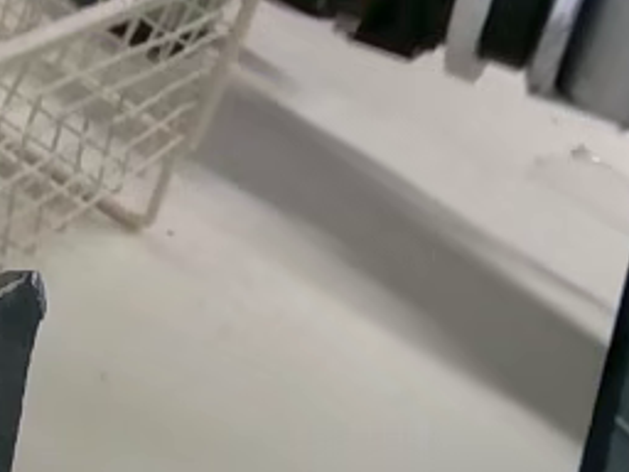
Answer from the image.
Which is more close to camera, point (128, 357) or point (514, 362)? point (128, 357)
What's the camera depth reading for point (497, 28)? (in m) roughly 0.347 m
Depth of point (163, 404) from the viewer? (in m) roughly 0.269 m
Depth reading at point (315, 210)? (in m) roughly 0.370 m
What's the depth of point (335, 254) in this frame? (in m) roughly 0.355 m
